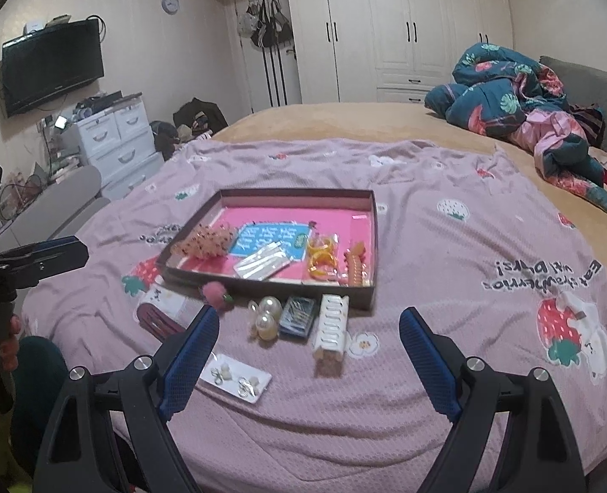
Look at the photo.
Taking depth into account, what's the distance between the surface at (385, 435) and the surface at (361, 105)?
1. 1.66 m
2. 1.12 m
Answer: 1.
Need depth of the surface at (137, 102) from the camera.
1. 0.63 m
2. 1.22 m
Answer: 2.
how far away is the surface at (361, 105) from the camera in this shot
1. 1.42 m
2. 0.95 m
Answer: 1.
